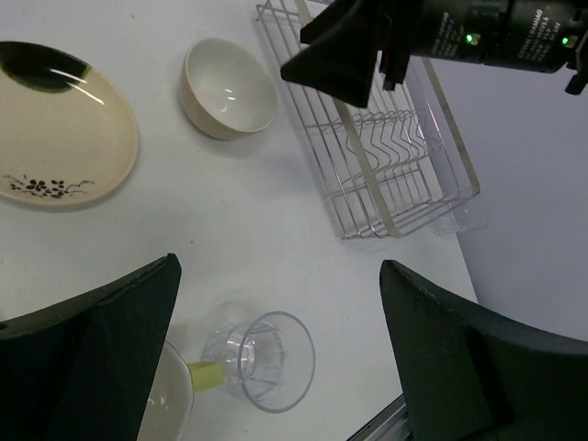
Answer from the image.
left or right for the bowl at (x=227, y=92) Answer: left
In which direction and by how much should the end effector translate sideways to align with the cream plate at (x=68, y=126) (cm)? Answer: left 20.7 centimeters
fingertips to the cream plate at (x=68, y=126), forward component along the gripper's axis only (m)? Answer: approximately 0.198 meters
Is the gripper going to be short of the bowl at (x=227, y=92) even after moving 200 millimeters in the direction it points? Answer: yes
